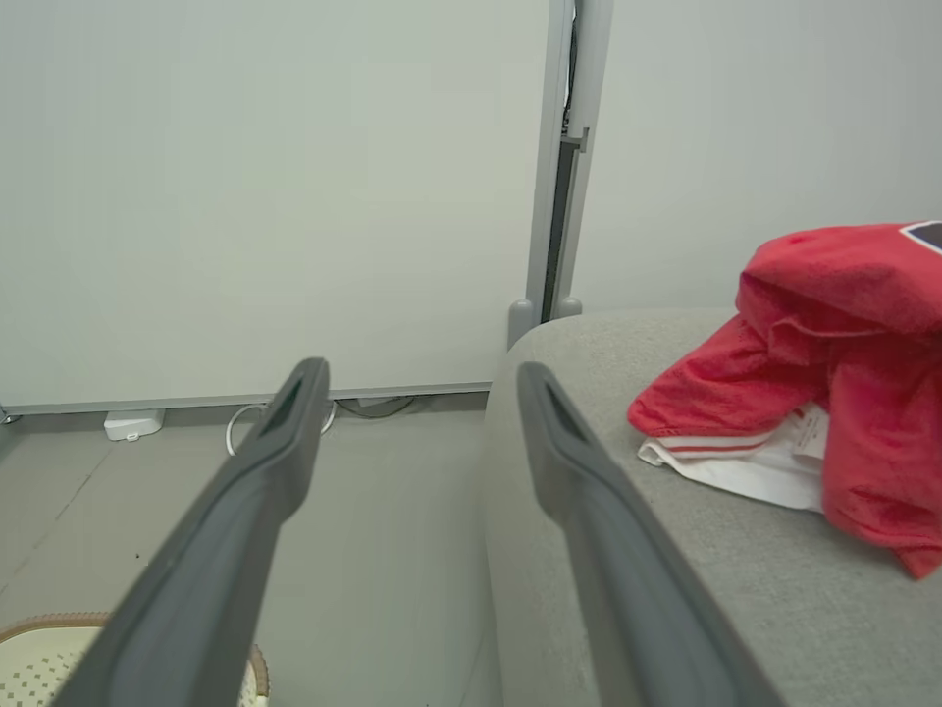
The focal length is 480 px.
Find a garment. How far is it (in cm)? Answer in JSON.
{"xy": [882, 330], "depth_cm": 21.9}
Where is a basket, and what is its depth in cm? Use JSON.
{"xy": [10, 674], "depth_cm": 42.5}
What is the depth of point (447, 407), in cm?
92.4
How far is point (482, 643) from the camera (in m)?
0.554
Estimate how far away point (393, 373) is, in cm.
84.3
